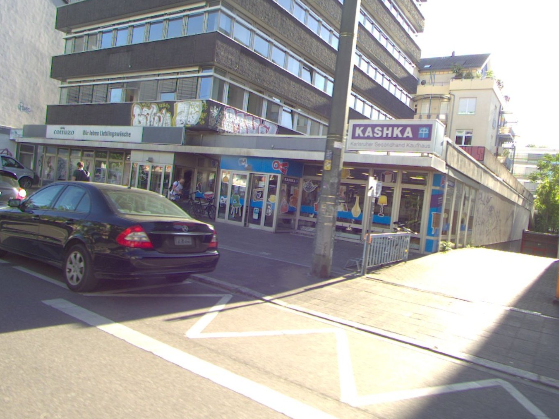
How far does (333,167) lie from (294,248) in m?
5.25

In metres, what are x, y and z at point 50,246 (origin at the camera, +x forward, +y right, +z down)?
(6.24, -3.25, 0.51)

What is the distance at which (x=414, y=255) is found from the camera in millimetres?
13648

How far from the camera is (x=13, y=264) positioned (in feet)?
25.4

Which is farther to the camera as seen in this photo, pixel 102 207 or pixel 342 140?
pixel 342 140

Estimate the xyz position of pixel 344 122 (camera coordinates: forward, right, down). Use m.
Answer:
(8.32, 1.35, -1.73)

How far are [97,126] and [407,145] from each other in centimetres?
1745

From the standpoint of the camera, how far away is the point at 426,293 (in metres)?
8.13

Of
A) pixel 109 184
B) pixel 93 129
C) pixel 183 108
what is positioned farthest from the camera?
pixel 109 184

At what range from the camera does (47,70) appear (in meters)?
34.1

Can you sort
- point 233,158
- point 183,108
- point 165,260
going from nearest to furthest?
point 165,260, point 233,158, point 183,108

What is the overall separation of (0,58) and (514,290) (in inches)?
1420

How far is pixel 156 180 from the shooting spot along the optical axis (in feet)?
73.6

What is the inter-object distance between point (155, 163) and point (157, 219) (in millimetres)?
14612

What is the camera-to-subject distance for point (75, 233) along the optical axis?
588 cm

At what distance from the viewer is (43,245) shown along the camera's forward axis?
638cm

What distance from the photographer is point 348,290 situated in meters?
7.93

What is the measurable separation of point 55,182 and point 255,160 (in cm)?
1813

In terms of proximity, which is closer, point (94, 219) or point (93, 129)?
point (94, 219)

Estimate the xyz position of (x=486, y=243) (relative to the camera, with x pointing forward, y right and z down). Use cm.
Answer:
(2157, 1152, 184)

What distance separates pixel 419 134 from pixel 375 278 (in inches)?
209

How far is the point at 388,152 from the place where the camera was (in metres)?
12.9
